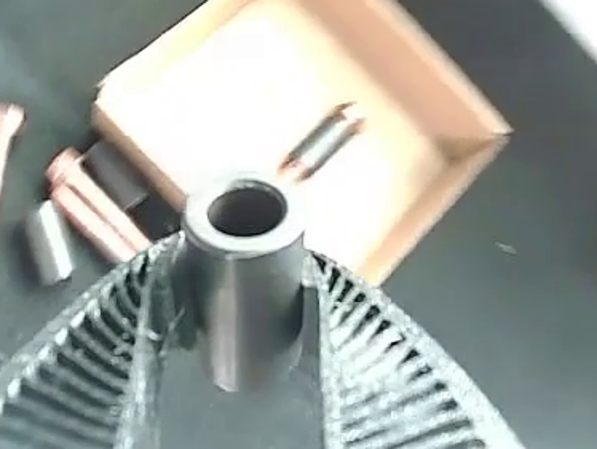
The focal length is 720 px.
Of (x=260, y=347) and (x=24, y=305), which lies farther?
(x=24, y=305)

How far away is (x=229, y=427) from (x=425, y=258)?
149 millimetres

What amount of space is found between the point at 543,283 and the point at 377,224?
116 millimetres

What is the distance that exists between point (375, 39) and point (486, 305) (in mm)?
169

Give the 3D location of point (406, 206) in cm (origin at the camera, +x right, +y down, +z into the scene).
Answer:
(6.3, -1.1, 43.2)

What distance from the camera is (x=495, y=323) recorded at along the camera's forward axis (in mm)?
439

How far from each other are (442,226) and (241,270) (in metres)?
0.346

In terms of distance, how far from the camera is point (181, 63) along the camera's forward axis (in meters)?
0.396

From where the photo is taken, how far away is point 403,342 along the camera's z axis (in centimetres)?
10.5

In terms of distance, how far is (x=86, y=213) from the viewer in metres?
0.356

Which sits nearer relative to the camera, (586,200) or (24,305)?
(24,305)

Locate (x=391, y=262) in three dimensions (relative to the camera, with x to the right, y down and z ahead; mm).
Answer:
(52, 21, 414)

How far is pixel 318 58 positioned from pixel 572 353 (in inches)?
9.14

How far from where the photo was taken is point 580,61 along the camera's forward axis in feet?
1.703

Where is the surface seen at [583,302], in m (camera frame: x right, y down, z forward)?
(0.175, 0.047, 0.467)

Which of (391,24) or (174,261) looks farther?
(391,24)

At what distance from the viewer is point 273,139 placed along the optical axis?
40.7cm

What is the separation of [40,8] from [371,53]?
0.189 meters

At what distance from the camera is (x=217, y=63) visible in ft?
1.329

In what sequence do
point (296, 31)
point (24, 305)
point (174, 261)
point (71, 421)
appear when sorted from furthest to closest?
1. point (296, 31)
2. point (24, 305)
3. point (174, 261)
4. point (71, 421)

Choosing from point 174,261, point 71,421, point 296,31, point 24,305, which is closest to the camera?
point 71,421

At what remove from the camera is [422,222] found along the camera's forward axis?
0.429m

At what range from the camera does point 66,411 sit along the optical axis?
91 millimetres
